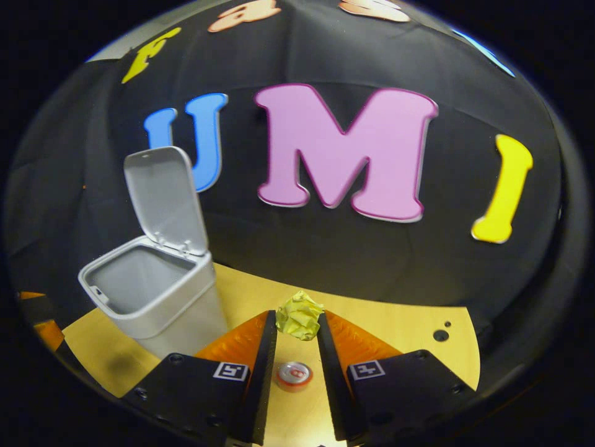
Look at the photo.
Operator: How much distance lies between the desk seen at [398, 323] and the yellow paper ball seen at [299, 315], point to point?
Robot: roughly 50.6 cm
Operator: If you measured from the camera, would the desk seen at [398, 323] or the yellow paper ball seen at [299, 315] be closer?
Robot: the yellow paper ball
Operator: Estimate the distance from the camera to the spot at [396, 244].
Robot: roughly 43.1 cm
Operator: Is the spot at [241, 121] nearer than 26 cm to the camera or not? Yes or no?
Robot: no
